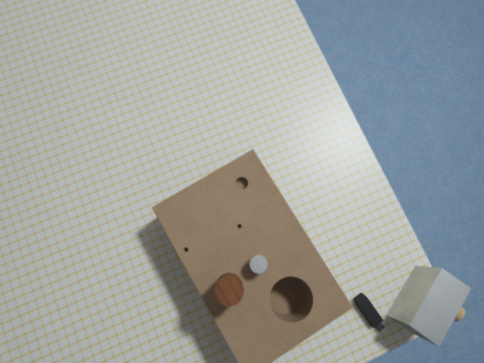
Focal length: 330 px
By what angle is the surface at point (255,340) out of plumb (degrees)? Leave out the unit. 90
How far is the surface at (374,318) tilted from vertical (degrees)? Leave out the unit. 90
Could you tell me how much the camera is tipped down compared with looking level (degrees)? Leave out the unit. 79
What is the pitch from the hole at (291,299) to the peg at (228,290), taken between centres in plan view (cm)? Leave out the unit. 5.9
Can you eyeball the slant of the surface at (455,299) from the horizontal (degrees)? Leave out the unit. 0
